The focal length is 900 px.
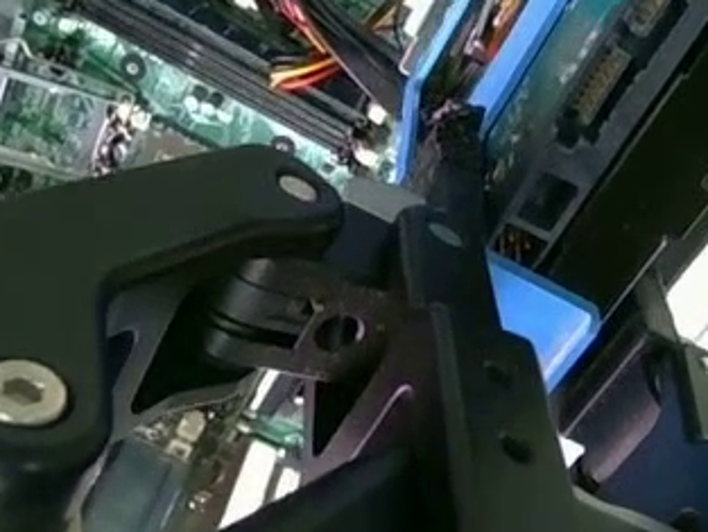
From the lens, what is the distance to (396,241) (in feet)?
0.38

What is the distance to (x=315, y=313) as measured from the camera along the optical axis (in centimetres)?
11.1

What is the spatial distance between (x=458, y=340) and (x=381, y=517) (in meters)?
0.02

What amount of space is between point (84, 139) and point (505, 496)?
1.304 feet

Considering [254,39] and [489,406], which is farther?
[254,39]

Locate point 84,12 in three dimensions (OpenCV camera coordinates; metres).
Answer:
(-0.115, -0.110, 0.405)

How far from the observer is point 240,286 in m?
0.11

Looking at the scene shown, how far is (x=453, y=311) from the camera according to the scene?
0.324 feet

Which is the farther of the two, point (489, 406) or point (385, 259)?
point (385, 259)

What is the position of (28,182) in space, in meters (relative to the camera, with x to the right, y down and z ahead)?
(-0.157, -0.040, 0.456)

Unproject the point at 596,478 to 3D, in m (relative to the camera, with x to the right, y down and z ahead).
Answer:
(0.035, 0.031, 0.127)

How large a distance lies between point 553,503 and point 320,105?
0.34 m

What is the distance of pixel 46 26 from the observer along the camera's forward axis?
1.366ft

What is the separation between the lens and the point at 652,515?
10.6 cm

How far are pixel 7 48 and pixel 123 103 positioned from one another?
5.4 cm

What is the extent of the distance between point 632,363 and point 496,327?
40 millimetres

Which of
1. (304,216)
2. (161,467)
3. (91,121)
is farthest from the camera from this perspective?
(161,467)

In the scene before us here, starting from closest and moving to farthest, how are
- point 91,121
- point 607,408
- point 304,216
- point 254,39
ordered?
point 304,216, point 607,408, point 254,39, point 91,121

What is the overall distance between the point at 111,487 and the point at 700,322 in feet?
1.00

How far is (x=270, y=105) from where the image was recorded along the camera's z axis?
1.353 ft

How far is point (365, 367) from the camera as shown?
113mm

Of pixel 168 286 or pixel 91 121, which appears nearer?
pixel 168 286

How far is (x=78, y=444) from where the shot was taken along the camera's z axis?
0.07m
